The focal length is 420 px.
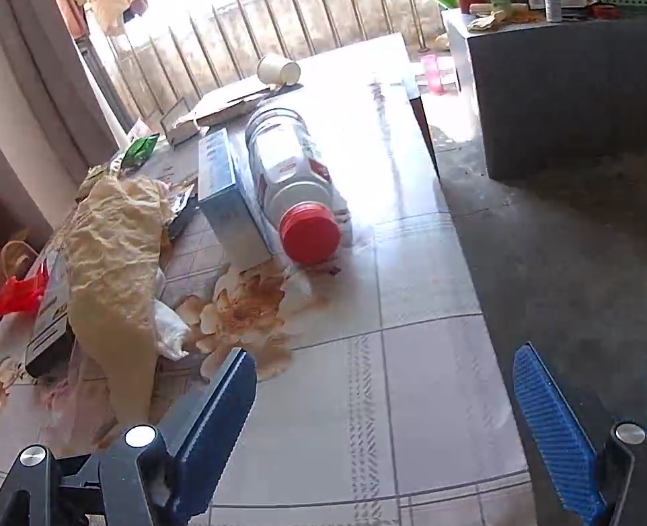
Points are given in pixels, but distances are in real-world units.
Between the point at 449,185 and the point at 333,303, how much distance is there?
3.040ft

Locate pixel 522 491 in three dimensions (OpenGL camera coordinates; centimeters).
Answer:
(8.0, -9.9, -14.1)

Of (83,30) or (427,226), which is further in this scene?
(83,30)

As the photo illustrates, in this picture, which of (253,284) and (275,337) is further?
(253,284)

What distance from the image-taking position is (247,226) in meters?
0.302

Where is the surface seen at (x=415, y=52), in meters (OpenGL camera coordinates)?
(0.477, 1.150, -2.015)

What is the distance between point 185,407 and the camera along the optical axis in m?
0.092

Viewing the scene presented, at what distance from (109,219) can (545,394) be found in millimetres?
316

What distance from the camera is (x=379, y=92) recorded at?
499 millimetres

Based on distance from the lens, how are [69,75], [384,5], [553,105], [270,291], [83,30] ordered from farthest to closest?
[384,5]
[83,30]
[69,75]
[553,105]
[270,291]

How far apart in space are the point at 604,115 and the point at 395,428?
1.077 metres

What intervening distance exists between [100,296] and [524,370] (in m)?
0.266

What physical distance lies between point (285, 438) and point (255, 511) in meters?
0.044

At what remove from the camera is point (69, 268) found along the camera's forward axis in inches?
11.05

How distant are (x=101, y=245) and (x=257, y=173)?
13.6 centimetres

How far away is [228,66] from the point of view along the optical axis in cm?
222.6

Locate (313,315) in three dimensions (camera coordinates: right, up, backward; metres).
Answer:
(-0.007, -0.033, -0.263)

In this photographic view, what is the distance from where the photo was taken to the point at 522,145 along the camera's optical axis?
0.970m

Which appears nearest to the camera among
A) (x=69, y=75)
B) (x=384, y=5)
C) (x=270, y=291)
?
(x=270, y=291)

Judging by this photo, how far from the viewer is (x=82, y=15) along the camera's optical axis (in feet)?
4.883

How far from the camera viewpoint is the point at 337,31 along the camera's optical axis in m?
2.043

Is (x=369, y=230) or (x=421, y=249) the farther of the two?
(x=369, y=230)

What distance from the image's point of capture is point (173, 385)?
264 millimetres
